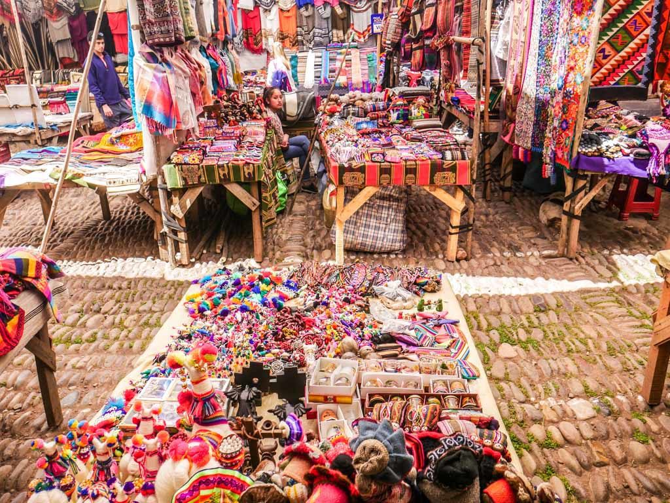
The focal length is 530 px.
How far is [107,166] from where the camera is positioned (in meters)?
5.43

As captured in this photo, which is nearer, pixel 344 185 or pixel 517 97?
pixel 344 185

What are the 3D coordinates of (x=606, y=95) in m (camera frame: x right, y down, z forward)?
(2.74, -1.56, 5.34)

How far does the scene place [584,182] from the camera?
16.6 ft

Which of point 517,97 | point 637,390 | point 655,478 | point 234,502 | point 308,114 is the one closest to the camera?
point 234,502

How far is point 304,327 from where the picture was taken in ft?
10.5

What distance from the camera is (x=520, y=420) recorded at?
3.23m

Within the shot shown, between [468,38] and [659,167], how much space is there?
2124 millimetres

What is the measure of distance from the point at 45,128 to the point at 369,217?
4800mm

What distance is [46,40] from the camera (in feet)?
37.4

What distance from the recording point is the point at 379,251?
5547mm

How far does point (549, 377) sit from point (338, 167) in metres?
2.52

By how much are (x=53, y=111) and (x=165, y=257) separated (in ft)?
16.4

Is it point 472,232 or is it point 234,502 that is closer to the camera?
point 234,502

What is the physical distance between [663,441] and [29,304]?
3.55 m

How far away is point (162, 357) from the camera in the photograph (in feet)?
9.45

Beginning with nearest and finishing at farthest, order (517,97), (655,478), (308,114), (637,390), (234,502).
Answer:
(234,502) < (655,478) < (637,390) < (517,97) < (308,114)

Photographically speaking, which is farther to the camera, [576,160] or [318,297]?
[576,160]

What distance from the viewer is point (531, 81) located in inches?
219

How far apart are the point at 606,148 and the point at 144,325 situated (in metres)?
4.41

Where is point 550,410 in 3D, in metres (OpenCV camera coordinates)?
(1.34, 0.99, 3.30)

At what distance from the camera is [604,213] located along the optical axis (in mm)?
6277

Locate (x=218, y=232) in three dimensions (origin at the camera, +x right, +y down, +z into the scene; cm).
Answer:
(-134, -22, 613)
